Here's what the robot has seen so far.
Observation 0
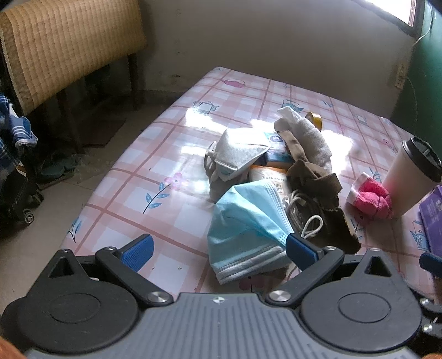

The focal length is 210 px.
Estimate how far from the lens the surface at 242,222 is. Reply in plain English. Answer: Approximately 18.3 cm.
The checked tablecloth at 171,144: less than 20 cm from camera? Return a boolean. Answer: False
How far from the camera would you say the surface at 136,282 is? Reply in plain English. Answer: Roughly 6.7 cm.
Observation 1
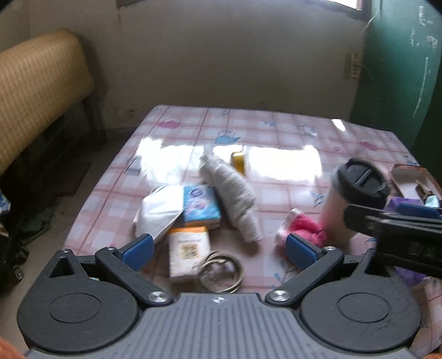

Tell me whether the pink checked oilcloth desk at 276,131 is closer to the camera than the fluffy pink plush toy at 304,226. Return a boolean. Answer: False
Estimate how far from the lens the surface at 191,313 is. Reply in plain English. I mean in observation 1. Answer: Looks like 5.2 cm.
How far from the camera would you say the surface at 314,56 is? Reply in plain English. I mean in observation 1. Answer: Roughly 89.6 cm.
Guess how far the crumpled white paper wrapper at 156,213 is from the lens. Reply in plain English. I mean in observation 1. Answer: About 26.5 cm.
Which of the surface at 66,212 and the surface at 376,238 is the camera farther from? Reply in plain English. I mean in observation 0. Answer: Looks like the surface at 66,212.
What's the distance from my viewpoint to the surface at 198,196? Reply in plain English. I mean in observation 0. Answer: Looks like 24.5 cm.
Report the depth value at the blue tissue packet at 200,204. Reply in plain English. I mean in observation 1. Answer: Approximately 30.6 cm.
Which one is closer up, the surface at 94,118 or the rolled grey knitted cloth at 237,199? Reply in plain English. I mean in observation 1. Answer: The rolled grey knitted cloth at 237,199 is nearer.
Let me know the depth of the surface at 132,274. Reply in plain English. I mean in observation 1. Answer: Roughly 7.2 cm.
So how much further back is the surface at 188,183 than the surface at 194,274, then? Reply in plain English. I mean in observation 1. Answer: Roughly 14.9 cm farther from the camera.
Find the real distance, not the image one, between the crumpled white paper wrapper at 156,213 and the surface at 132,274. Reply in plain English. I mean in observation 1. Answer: 20.0 cm
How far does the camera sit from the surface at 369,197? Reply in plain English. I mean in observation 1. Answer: It's roughly 18.8 cm from the lens.
